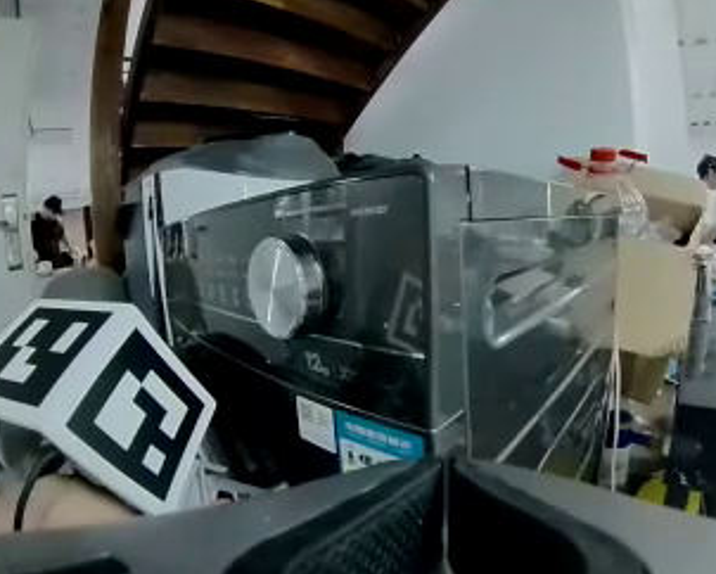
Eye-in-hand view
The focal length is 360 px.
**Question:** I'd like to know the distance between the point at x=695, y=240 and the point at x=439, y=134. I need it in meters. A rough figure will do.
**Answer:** The distance is about 1.39 meters.

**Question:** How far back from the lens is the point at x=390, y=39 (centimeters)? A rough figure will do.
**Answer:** Maybe 172 centimeters.

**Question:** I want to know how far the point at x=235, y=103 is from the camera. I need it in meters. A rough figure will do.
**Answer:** That's 1.70 meters.

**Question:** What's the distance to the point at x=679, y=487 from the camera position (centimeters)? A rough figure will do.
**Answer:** 35 centimeters from the camera.

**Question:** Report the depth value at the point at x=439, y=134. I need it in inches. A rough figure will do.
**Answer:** That's 69 inches.

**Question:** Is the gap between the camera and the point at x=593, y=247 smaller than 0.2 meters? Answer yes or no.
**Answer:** No

